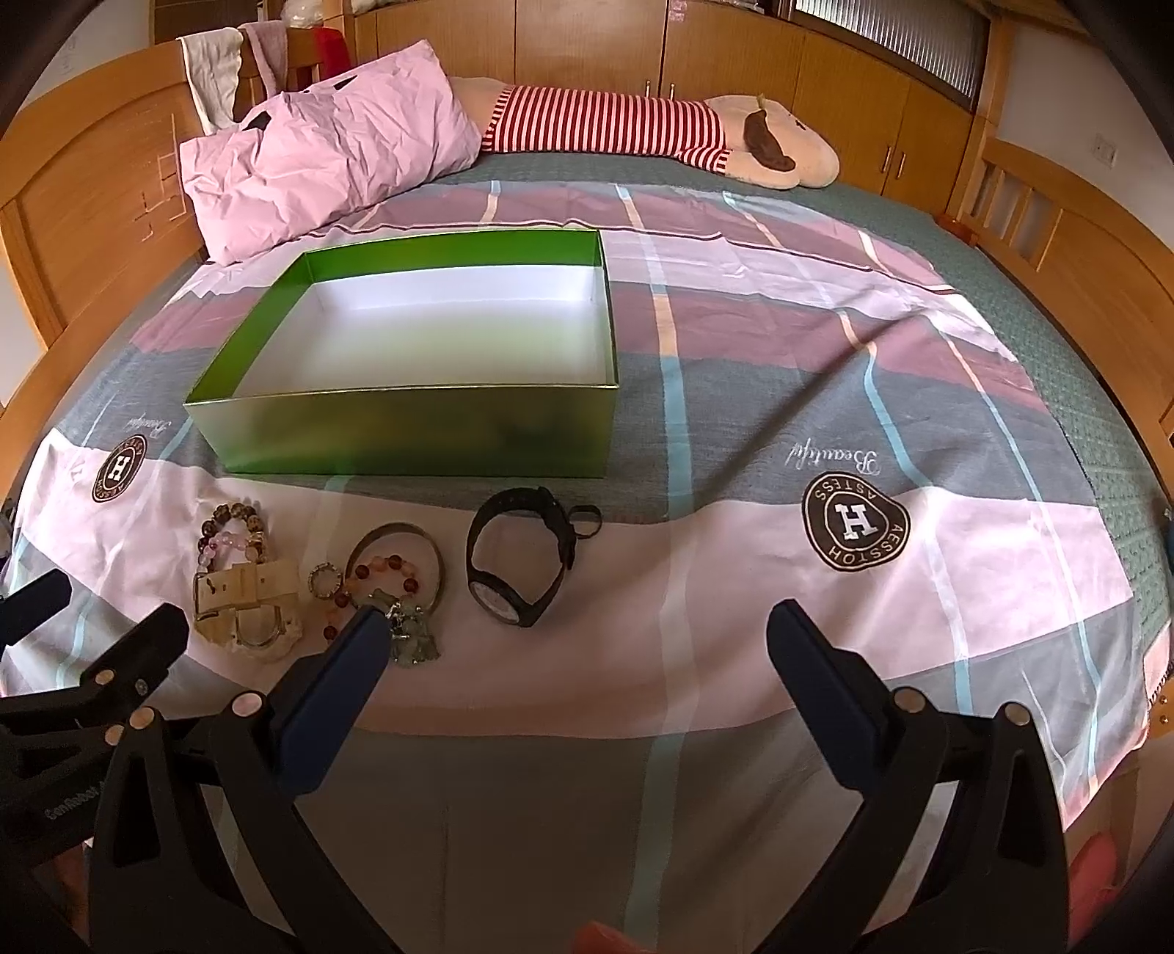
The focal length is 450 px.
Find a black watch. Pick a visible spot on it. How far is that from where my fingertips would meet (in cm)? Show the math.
Where the fingertips would meet: at (584, 602), depth ≈ 12.9 cm
Black watch: at (491, 591), depth ≈ 22.3 cm
Forward = object depth − fingertip depth = 22.3 − 12.9 = 9.4 cm
Right of the fingertips ≈ -4.7 cm
Down from the fingertips ≈ 2.1 cm
Distance = √(forward² + right² + down²) = √(9.4² + (-4.7)² + 2.1²) = 10.7 cm
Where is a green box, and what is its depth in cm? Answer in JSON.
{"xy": [454, 352], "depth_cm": 33.8}
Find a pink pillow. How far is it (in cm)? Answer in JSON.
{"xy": [332, 153], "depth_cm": 47.5}
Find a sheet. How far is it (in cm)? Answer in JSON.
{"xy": [621, 763], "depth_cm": 17.3}
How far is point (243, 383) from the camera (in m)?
0.27
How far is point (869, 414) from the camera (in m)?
0.32
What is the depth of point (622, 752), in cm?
17.6
